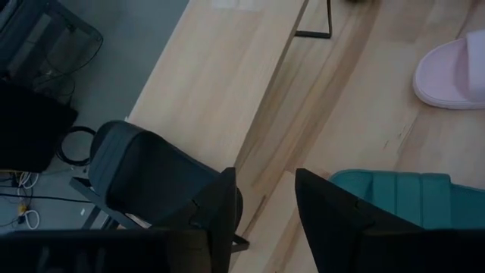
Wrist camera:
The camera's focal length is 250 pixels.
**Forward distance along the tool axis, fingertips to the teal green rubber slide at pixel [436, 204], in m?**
0.120 m

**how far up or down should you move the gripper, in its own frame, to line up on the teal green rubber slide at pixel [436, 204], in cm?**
down by 9.6 cm

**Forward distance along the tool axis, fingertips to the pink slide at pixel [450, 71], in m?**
0.243 m

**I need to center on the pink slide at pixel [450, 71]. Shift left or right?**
right

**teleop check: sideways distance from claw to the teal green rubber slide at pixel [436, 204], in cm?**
right by 19.1 cm

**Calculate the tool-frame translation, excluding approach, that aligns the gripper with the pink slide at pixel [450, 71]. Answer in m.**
right by 0.267 m; up by 0.029 m

